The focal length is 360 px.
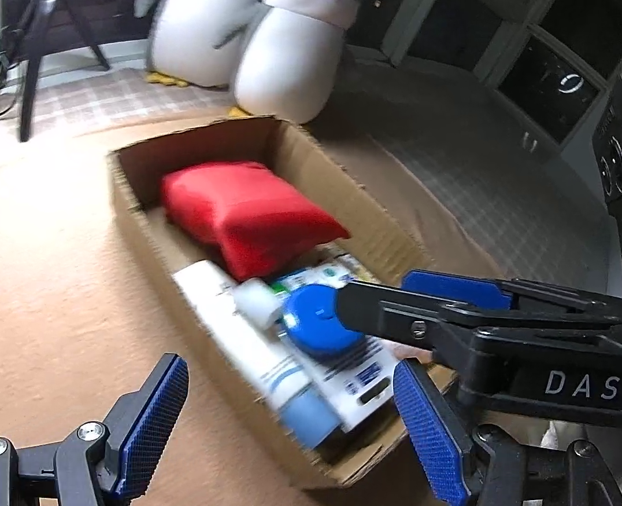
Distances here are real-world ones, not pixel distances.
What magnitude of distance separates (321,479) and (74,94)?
461 mm

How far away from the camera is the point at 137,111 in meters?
0.34

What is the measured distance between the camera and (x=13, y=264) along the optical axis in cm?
18.7

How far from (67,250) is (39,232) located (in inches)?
1.31

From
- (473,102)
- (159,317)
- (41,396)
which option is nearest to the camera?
(41,396)

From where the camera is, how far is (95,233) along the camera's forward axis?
232mm

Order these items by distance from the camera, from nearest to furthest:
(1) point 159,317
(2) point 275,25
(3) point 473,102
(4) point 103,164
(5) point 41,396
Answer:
1. (5) point 41,396
2. (1) point 159,317
3. (4) point 103,164
4. (2) point 275,25
5. (3) point 473,102

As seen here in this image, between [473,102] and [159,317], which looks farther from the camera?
[473,102]

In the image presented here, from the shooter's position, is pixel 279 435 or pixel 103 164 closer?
pixel 279 435

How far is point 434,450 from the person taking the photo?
0.246ft

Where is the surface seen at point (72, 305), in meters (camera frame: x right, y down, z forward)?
(-0.155, 0.034, 0.192)

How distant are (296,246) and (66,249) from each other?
6.77 inches

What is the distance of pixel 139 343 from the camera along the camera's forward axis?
19.8 cm

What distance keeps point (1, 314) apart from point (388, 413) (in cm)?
27.8

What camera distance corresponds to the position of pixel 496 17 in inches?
41.50

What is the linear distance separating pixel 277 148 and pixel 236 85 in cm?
11.1

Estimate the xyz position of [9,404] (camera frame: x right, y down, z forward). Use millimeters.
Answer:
(-174, 87, 136)

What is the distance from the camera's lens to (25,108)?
0.25m

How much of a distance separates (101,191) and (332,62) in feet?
0.94

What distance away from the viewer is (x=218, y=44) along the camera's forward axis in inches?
14.18

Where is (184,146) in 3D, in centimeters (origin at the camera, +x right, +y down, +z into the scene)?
(-10.2, -8.7, 26.7)

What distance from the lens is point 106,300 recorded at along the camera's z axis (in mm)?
205
